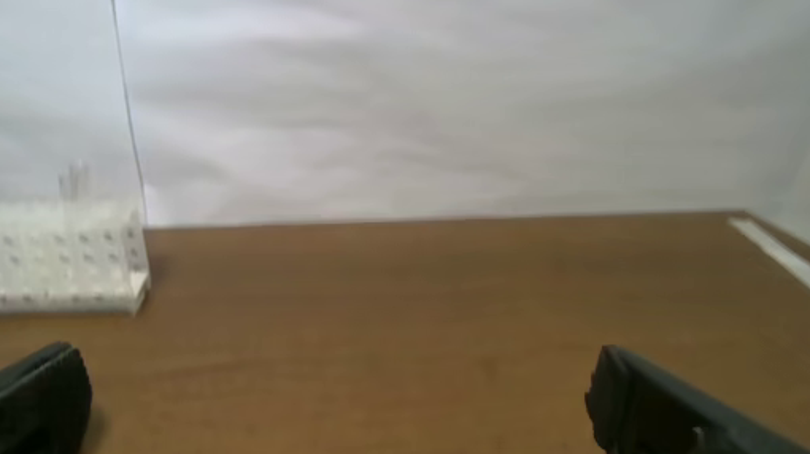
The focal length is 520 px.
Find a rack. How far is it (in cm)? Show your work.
Location: (34, 257)
Opposite edges: (31, 203), (33, 312)
Size in pixels = sqrt((33 - 31)^2 + (312 - 203)^2) = 109 px
Physical size: about 10.2 cm
Depth = focal length * physical size / size in pixels = 520 * 10.2 / 109 = 48.7 cm
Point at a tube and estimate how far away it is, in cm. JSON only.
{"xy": [72, 184], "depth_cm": 46.1}
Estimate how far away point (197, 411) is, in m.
0.374
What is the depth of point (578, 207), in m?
0.676
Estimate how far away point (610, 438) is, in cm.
9.1
